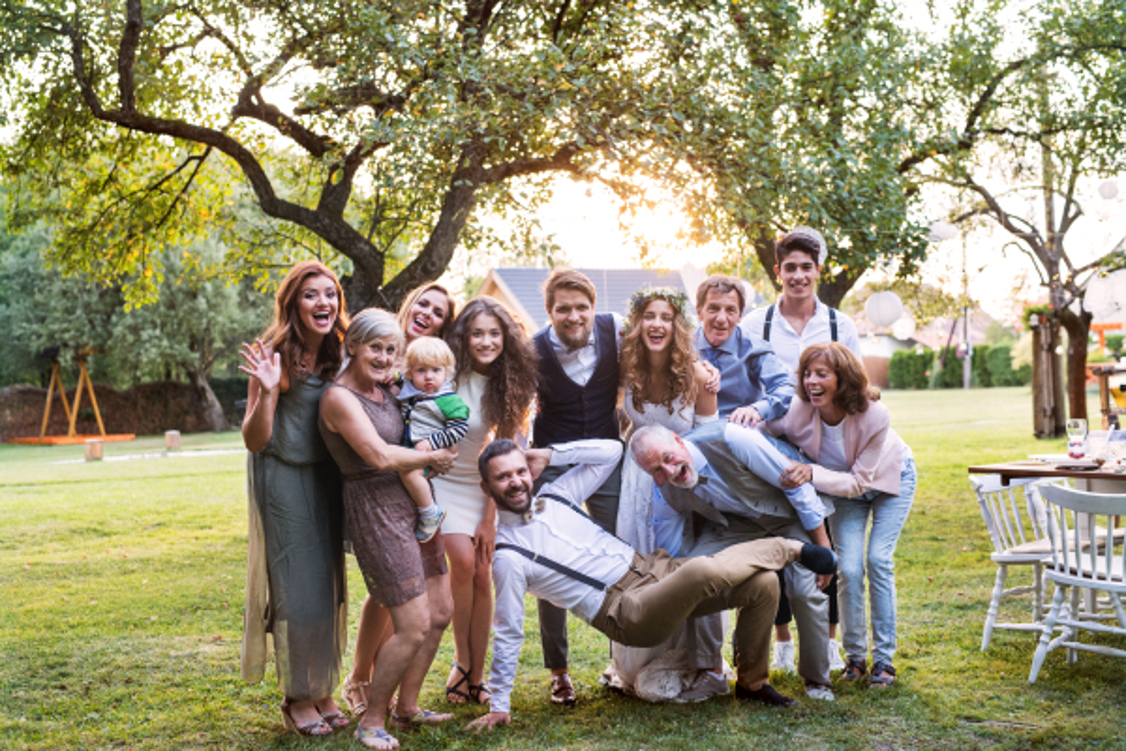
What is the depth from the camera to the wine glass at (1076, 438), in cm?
583.6
